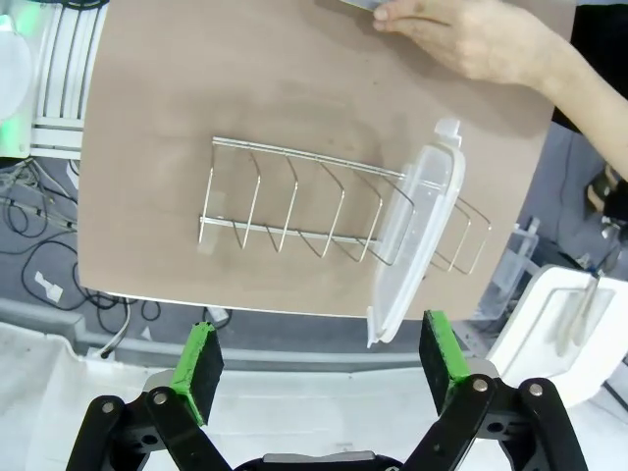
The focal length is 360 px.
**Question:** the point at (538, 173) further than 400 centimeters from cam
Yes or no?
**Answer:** No

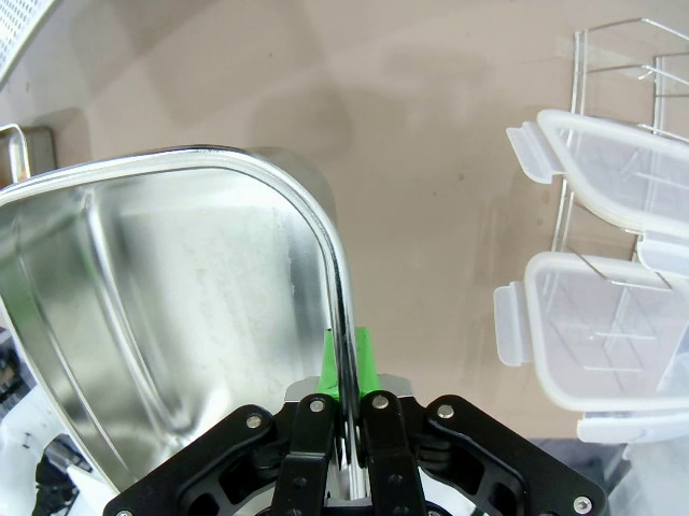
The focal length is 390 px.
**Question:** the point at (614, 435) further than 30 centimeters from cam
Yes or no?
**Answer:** No

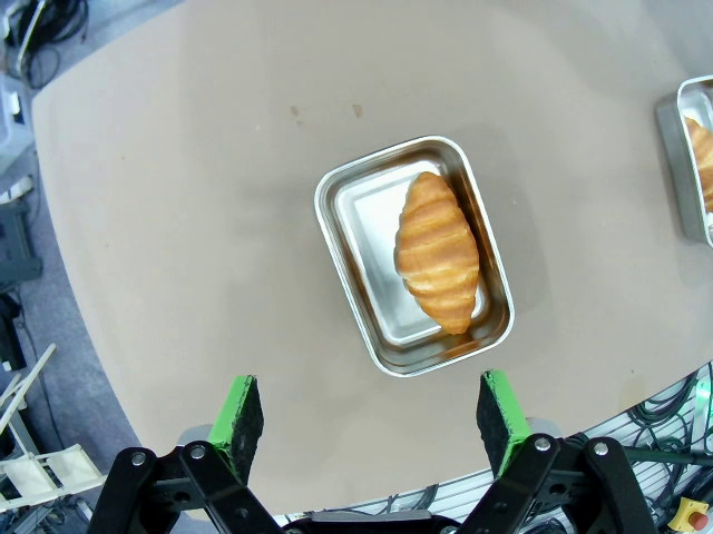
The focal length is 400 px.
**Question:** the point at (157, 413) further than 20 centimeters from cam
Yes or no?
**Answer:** Yes

